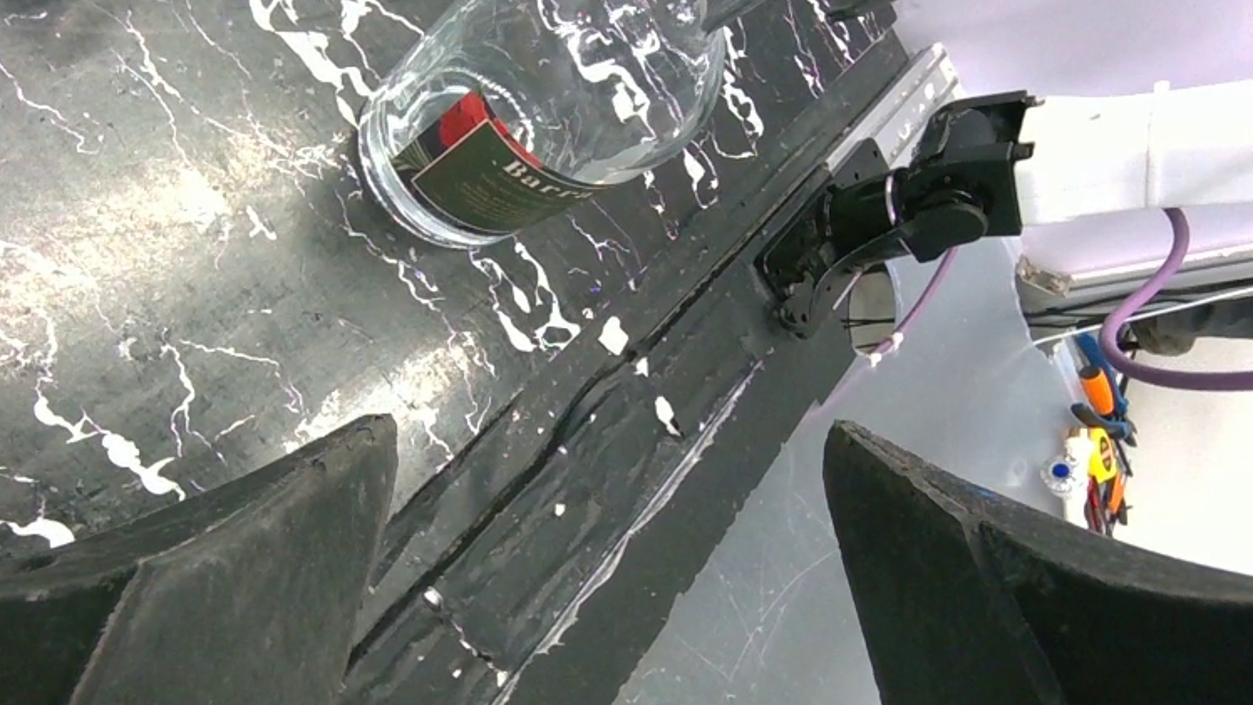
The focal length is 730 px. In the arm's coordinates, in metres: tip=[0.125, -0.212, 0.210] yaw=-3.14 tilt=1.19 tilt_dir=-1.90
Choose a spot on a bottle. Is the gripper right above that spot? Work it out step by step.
Bottle: pixel (550, 94)
Going straight down, the gripper lands at: (308, 457)
Error right in the image ≈ 0.026 m
Error up in the image ≈ 0.114 m
Image right, in the arm's axes = (cos(yaw), sin(yaw)) = (cos(-3.14), sin(-3.14)) = (-1.000, -0.002)
Image up, in the arm's axes = (-sin(yaw), cos(yaw)) = (0.002, -1.000)
Move = error right * image right + error up * image up = 0.026 * (-1.000, -0.002) + 0.114 * (0.002, -1.000) = (-0.026, -0.114) m
Goal = tip + move = (0.125, -0.212) + (-0.026, -0.114) = (0.099, -0.326) m
Distance to move = sqrt((-0.026)^2 + (-0.114)^2) = 0.117 m
Lined up (within 0.02 m)? 0.117 >= 0.02, so no
